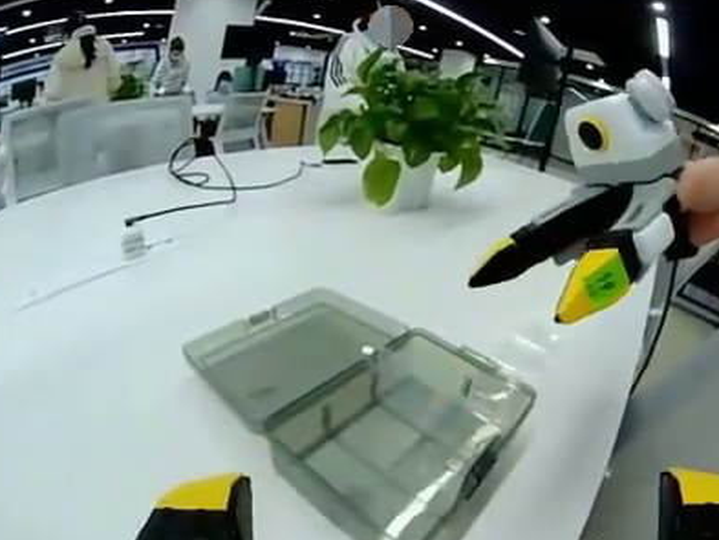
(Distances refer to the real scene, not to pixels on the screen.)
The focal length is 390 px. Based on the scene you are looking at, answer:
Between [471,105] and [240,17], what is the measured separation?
5311 mm

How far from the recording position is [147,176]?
88.6 cm

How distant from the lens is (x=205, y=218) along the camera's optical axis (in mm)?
638

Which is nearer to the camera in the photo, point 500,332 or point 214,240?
point 500,332

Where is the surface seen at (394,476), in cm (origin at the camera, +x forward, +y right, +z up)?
(23.5, 1.8, -13.9)

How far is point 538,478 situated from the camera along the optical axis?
0.760 feet

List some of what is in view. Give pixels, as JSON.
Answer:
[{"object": "clear grey plastic box", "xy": [401, 442]}]

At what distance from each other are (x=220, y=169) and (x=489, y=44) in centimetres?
538.2

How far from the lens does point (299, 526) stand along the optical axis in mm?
197

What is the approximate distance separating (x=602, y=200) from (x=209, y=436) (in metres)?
0.344

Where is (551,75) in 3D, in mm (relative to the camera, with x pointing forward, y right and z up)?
(1766, 990, 1123)

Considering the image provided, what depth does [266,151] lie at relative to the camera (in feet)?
4.069

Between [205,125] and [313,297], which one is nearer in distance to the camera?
[313,297]

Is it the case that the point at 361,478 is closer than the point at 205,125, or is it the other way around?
the point at 361,478

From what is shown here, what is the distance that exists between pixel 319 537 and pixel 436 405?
150mm

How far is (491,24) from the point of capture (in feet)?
14.669

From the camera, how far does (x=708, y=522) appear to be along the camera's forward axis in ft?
0.152

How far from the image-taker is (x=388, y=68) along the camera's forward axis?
69.5 centimetres
